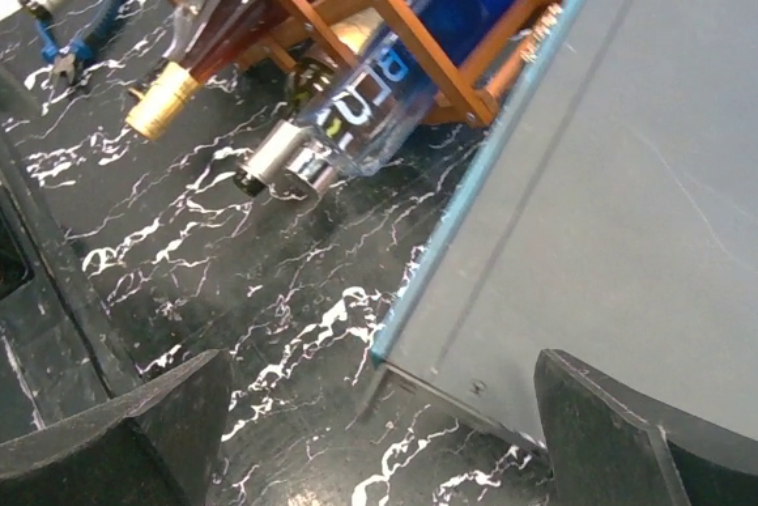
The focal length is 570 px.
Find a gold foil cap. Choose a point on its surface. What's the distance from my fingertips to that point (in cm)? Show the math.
Where the fingertips would meet: at (383, 358), depth ≈ 14.9 cm
Gold foil cap: at (148, 119), depth ≈ 45.4 cm
Ahead = object depth - fingertip depth = 45.4 - 14.9 = 30.5 cm
Right of the fingertips ≈ -19.3 cm
Down from the fingertips ≈ -15.3 cm
Straight-line distance = √(ahead² + right² + down²) = √(30.5² + (-19.3)² + (-15.3)²) = 39.2 cm
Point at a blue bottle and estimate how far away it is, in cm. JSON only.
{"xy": [360, 119], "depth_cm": 43.4}
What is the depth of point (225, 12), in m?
0.462
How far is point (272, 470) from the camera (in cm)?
49.2
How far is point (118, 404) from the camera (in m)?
0.103
